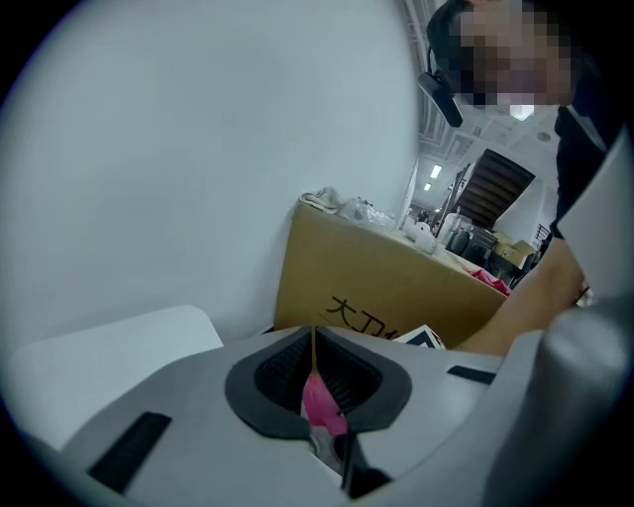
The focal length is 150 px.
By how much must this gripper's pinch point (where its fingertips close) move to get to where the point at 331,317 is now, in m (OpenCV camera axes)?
(0.038, 0.139, 0.313)

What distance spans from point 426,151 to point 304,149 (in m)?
4.424

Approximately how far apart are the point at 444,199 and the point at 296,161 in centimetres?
527.3

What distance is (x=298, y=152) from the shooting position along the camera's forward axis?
36.5 centimetres

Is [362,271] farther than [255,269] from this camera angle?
No

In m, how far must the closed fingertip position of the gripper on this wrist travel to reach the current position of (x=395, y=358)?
0.060

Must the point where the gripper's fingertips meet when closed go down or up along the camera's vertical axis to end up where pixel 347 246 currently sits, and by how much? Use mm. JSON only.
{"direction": "up", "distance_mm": 70}

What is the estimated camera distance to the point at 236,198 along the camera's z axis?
293 millimetres

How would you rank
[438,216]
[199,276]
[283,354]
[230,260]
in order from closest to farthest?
[283,354]
[199,276]
[230,260]
[438,216]

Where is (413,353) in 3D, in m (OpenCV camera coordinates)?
(0.051, 0.052, 0.061)

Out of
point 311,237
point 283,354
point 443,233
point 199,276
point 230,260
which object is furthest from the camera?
point 443,233

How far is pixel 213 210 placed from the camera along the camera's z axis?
264 mm

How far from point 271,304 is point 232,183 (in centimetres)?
47.0

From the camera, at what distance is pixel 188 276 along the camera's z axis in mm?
270

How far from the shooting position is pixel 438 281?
253 millimetres

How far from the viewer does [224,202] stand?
0.276 meters

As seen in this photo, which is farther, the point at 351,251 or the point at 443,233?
the point at 443,233

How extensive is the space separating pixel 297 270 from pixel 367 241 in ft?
0.798

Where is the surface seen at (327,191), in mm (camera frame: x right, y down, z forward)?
(39, -210, 486)

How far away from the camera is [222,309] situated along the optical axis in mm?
383

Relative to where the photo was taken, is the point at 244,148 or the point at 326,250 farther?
the point at 326,250

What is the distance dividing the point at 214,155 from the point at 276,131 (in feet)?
0.521

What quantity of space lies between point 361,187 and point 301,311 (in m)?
0.726

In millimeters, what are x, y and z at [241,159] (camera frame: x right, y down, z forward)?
(-154, -192, 260)

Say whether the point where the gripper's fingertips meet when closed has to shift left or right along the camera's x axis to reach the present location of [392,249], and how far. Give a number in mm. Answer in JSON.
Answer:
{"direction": "right", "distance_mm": 159}

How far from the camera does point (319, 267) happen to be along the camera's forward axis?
0.422 meters

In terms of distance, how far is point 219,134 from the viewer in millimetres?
200
